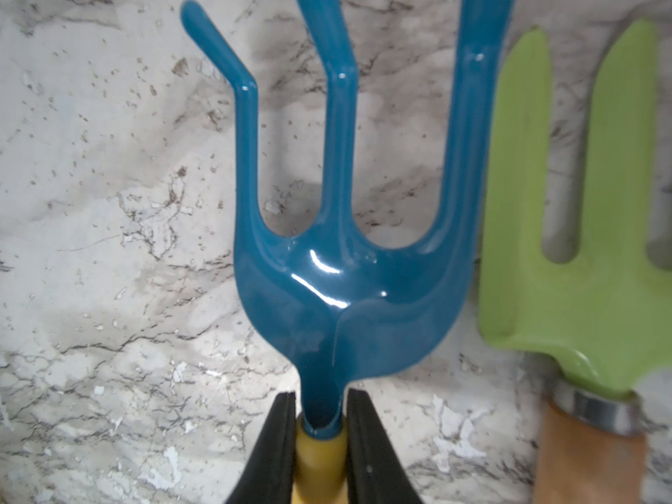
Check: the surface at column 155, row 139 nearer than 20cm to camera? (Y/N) Y
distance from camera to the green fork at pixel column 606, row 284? 8.8cm
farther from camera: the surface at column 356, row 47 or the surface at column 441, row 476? the surface at column 441, row 476
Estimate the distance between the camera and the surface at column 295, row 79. 9.8cm
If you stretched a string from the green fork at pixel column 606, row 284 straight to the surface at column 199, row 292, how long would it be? 13.7cm
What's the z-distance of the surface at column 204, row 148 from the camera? 10.4cm
